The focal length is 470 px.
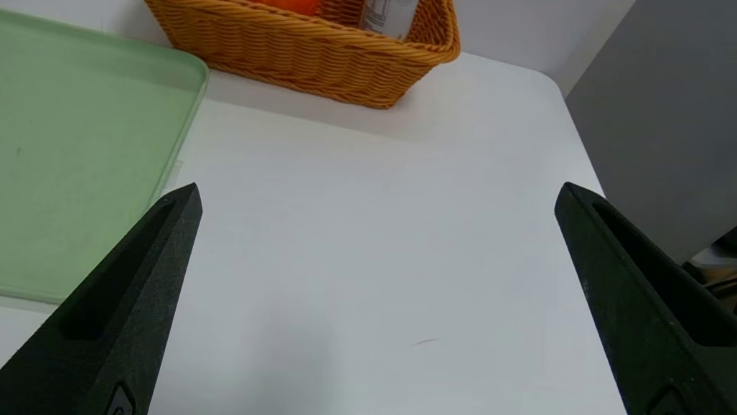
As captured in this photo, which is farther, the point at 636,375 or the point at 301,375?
the point at 301,375

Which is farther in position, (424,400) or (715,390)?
(424,400)

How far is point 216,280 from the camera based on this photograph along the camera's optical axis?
0.300 m

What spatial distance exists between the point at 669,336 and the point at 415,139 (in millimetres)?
388

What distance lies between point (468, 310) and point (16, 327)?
0.286m

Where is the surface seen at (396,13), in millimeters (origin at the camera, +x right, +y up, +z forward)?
(25, 181, 440)

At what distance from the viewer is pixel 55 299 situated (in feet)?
0.845

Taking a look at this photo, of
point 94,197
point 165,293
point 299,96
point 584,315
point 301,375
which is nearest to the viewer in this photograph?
point 165,293

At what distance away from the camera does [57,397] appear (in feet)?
0.195

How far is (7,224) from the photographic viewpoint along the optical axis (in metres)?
0.281

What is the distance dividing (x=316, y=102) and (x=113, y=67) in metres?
0.185

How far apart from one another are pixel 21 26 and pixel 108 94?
119 mm

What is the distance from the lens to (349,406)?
0.890ft

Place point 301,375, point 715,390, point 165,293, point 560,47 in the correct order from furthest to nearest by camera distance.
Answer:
point 560,47, point 301,375, point 165,293, point 715,390

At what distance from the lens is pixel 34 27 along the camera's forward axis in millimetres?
403

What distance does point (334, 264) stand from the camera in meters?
0.335

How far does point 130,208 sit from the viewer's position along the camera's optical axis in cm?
31.4

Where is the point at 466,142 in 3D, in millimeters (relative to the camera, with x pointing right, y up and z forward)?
(98, 65, 477)

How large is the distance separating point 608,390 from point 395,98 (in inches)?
11.84

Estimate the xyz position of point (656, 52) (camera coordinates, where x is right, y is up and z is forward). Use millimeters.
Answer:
(406, 220, 690)

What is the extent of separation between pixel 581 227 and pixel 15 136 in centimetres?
38.2

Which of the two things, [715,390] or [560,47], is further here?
[560,47]

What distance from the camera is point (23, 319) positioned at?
0.249 meters
